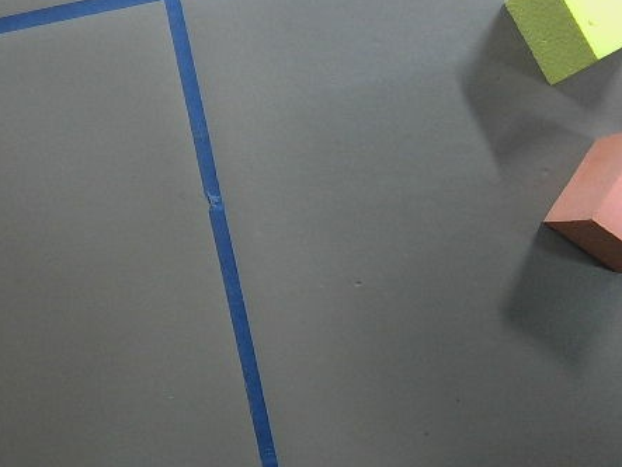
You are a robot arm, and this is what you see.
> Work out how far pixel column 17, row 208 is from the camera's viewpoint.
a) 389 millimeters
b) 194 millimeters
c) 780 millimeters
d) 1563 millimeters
a) 389 millimeters
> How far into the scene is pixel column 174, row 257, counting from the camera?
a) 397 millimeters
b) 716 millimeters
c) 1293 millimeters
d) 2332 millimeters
a) 397 millimeters
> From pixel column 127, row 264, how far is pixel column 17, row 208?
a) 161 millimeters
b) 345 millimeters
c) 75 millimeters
c) 75 millimeters
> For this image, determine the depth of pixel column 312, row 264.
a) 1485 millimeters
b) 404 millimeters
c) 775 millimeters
b) 404 millimeters
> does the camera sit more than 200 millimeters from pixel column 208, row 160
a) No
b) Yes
b) Yes
